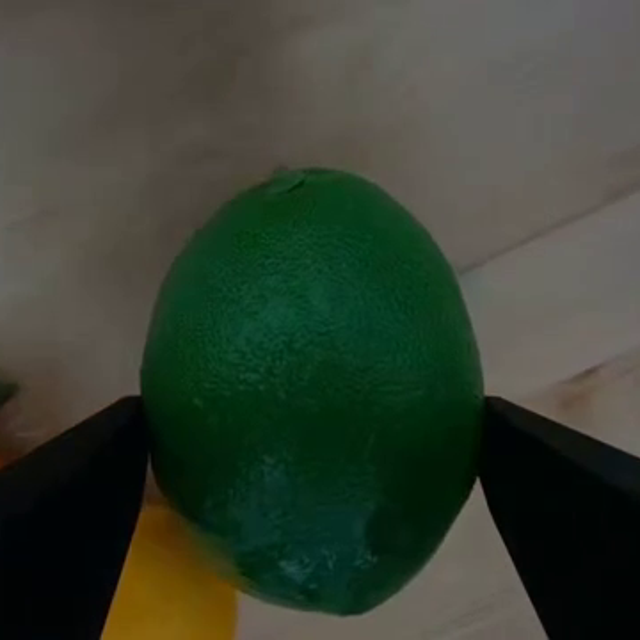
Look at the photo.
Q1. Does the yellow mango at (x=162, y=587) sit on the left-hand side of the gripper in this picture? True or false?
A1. true

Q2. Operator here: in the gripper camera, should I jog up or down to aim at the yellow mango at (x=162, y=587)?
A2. To point straight at the yellow mango at (x=162, y=587), the robot's hand shifts in its camera picture down.

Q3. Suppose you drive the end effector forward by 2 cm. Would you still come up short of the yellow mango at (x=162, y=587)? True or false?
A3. false

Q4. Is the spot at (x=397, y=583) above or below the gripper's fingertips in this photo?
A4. In the photo, the spot at (x=397, y=583) is below the gripper's fingertips.

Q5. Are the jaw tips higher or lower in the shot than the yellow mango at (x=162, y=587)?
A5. In the shot, the jaw tips appear higher than the yellow mango at (x=162, y=587).

